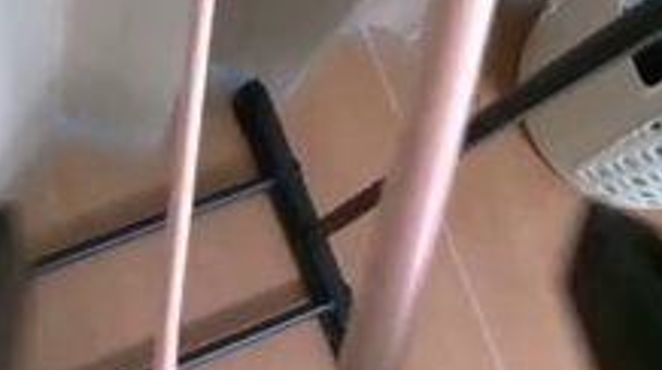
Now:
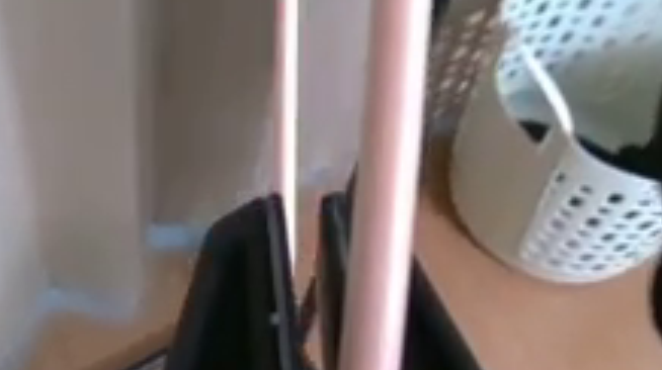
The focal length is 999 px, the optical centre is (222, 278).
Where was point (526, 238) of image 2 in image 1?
[591, 161]
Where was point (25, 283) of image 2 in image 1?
[41, 121]
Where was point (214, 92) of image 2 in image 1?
out of view
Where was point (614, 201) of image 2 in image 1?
out of view
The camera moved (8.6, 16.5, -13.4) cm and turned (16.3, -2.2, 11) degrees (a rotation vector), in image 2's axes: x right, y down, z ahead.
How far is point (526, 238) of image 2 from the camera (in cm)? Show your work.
Same point in image 1: (591, 161)
Lens distortion: small
With the camera's turn undone = (591, 161) rotated by (-16.3, 2.2, -11) degrees = (632, 372)
Disparity in y = 372 - 238 = 134 px
Pixels from centre = 372 - 278 = 94 px
Depth = (focal length × move down - pixels from centre × move ahead) / disparity = (999 × 16.5 - 94 × (-13.4)) / 134 = (16483.5 - (-1259.6)) / 134 = 17743.1 / 134 = 132.4 cm
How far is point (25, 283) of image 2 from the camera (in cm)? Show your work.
Same point in image 1: (41, 121)
Lens distortion: small
With the camera's turn undone = (41, 121) rotated by (-16.3, 2.2, -11) degrees = (81, 439)
Disparity in y = 439 - 283 = 156 px
Pixels from centre = 439 - 278 = 161 px
Depth = (focal length × move down - pixels from centre × move ahead) / disparity = (999 × 16.5 - 161 × (-13.4)) / 156 = (16483.5 - (-2157.4)) / 156 = 18640.9 / 156 = 119.5 cm
